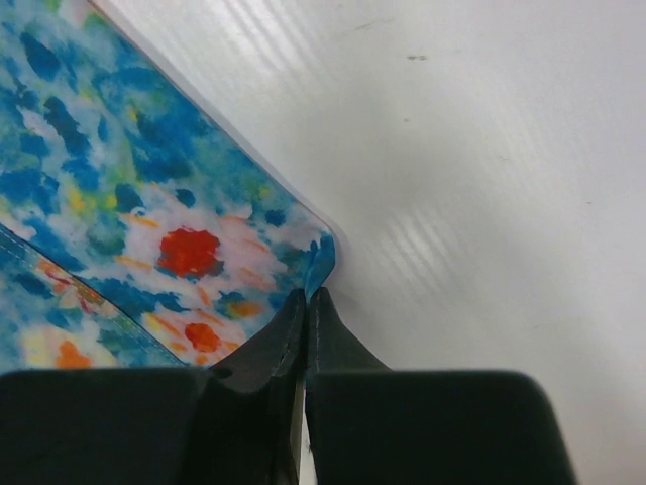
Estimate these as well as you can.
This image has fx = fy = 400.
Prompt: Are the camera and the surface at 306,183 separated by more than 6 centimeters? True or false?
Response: true

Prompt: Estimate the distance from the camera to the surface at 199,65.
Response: approximately 12.6 centimeters

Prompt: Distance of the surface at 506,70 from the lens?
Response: approximately 12.9 centimeters

